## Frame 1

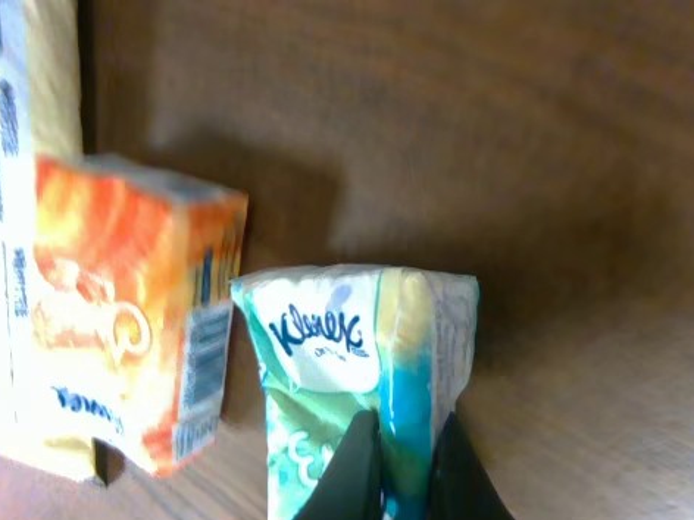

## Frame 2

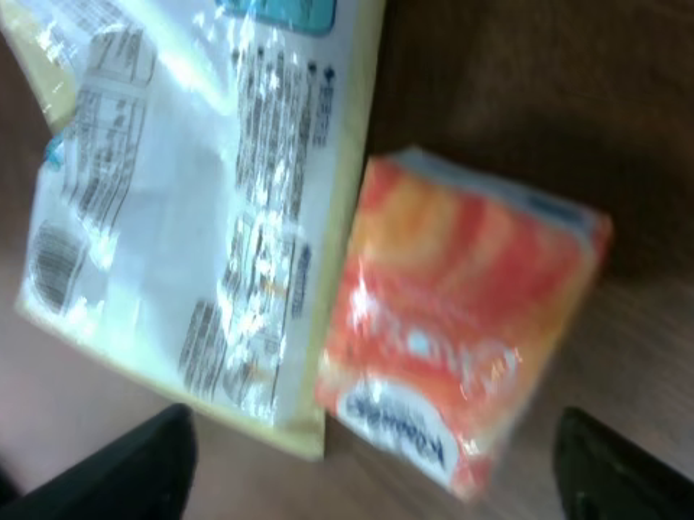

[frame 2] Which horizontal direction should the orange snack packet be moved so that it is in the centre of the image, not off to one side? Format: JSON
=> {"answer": "left"}
